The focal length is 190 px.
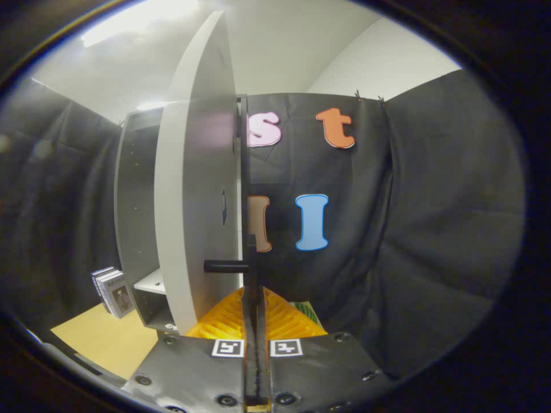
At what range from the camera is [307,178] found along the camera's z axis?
2.576 feet

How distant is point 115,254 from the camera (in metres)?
0.813

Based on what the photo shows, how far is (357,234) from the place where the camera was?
2.519 feet

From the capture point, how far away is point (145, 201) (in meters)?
0.545

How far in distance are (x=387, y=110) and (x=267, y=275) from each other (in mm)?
1128

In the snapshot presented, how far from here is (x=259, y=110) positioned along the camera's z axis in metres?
0.789

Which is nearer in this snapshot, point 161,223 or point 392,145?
point 161,223

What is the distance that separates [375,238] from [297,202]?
41.5 centimetres

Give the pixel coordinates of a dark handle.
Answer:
[225, 265]

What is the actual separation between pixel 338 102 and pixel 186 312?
1019mm

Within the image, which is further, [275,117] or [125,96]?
[125,96]

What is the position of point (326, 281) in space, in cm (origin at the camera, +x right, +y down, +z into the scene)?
(25.3, 40.5, 80.6)

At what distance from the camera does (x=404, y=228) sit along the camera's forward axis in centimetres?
66.3

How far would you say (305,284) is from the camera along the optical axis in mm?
812

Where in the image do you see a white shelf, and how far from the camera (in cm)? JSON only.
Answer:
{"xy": [151, 281], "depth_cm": 46.5}

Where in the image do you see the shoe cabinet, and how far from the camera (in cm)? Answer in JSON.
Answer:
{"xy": [136, 189], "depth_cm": 48.7}

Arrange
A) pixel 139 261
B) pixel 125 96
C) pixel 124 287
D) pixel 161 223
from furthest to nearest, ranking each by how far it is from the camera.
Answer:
pixel 125 96 > pixel 124 287 > pixel 139 261 > pixel 161 223

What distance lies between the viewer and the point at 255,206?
2.611 ft

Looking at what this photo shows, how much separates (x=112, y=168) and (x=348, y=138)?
1.353 meters

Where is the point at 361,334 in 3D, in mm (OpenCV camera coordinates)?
(526, 820, 739)
